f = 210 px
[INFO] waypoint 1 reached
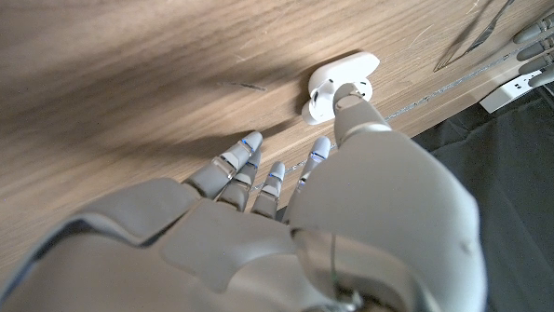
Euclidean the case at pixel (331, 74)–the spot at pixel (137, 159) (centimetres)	12.4
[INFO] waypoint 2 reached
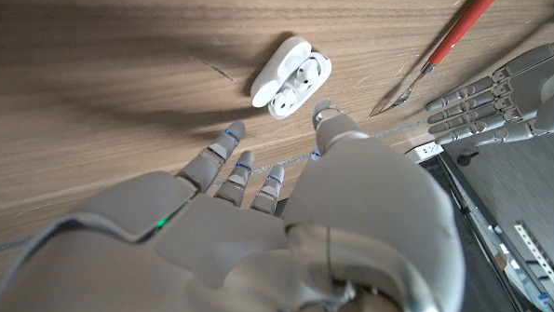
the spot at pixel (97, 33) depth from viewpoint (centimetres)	10.5
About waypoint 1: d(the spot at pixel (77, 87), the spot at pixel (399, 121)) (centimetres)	31.9
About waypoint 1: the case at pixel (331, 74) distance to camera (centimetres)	12.6
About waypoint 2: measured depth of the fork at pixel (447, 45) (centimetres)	23.0
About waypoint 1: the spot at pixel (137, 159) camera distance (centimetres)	12.1
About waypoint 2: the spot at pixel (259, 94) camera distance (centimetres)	16.8
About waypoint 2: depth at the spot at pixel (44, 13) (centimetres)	9.2
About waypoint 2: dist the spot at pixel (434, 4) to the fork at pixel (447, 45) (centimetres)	6.5
